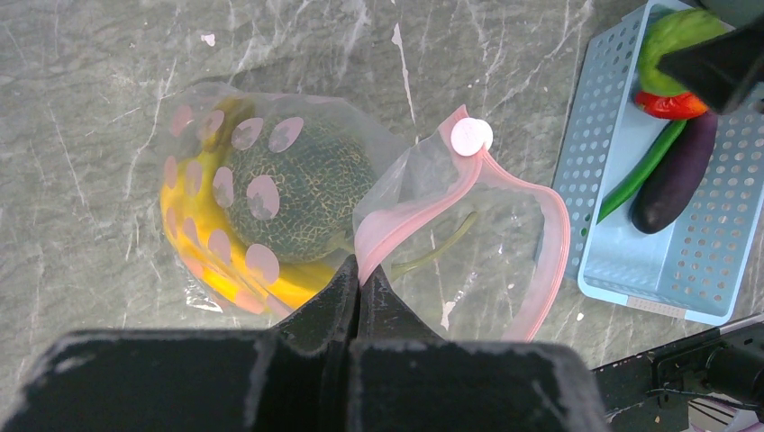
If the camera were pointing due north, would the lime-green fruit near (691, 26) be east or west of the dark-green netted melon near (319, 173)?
east
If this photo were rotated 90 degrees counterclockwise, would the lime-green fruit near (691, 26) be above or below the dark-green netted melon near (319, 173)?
above
